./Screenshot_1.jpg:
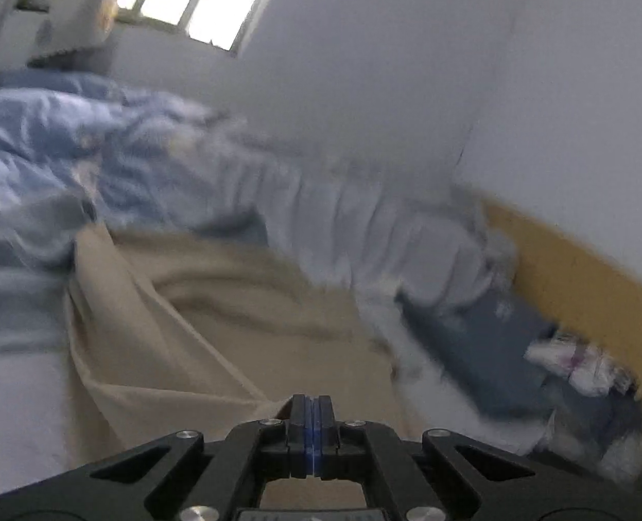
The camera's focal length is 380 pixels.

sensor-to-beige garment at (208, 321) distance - 47.3 centimetres.
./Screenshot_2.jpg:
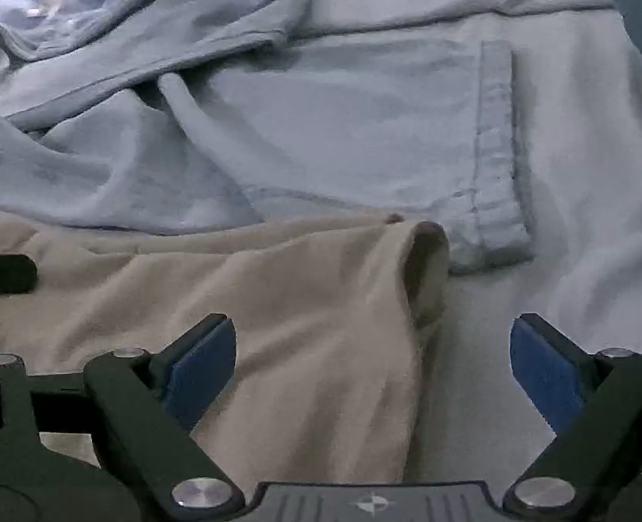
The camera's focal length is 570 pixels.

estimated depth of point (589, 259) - 23.3 centimetres.
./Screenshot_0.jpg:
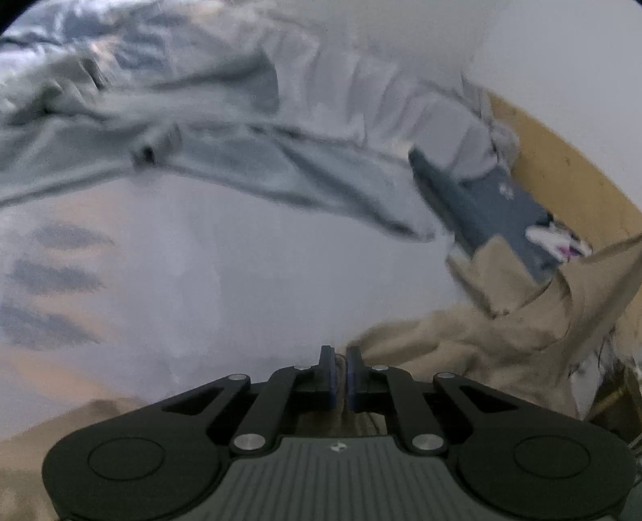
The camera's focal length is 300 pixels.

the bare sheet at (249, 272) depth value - 22.4 centimetres.
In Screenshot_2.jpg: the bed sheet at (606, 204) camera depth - 25.4 centimetres.
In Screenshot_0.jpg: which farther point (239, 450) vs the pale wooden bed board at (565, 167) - The pale wooden bed board at (565, 167).
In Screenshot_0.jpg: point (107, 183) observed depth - 22.2 centimetres.
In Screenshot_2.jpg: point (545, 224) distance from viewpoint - 25.5 centimetres.
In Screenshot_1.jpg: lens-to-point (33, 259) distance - 37.4 centimetres.
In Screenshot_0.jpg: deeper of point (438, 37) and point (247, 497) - Point (438, 37).
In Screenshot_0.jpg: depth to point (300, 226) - 29.5 centimetres.
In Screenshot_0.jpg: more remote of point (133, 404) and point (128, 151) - Point (128, 151).
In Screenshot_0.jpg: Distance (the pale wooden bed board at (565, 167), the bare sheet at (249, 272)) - 117.4 centimetres.
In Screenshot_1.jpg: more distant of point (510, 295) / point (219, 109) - Point (219, 109).
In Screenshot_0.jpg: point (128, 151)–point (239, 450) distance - 30.1 centimetres.
